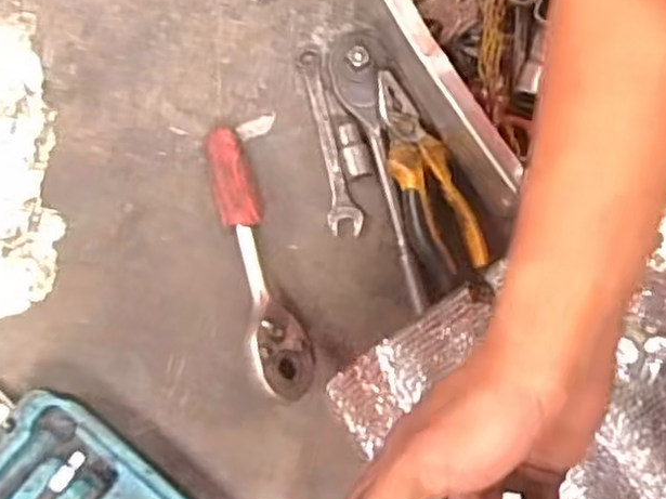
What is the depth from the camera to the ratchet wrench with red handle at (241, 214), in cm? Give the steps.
Edges: (209, 131), (298, 401)
Actual size parallel to the image plane ≈ 20.0 cm
Size in the image = sqrt((298 - 209)^2 + (401 - 131)^2) = 284 px
Focal length ≈ 760 px
Distance from the camera = focal length * actual size / size in the image = 760 * 20.0 / 284 = 53.5 cm
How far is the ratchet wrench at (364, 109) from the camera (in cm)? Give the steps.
Edges: (352, 33), (415, 311)
Actual size parallel to the image plane ≈ 20.8 cm
Size in the image = sqrt((415 - 352)^2 + (311 - 33)^2) = 285 px
Distance from the camera = focal length * actual size / size in the image = 760 * 20.8 / 285 = 55.5 cm
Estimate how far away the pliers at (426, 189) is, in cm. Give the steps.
Edges: (384, 68), (460, 279)
Actual size parallel to the image plane ≈ 15.9 cm
Size in the image = sqrt((460 - 384)^2 + (279 - 68)^2) = 224 px
Distance from the camera = focal length * actual size / size in the image = 760 * 15.9 / 224 = 53.9 cm
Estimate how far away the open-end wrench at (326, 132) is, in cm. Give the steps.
Edges: (312, 48), (349, 236)
Actual size parallel to the image plane ≈ 14.3 cm
Size in the image = sqrt((349 - 312)^2 + (236 - 48)^2) = 192 px
Distance from the camera = focal length * actual size / size in the image = 760 * 14.3 / 192 = 56.6 cm
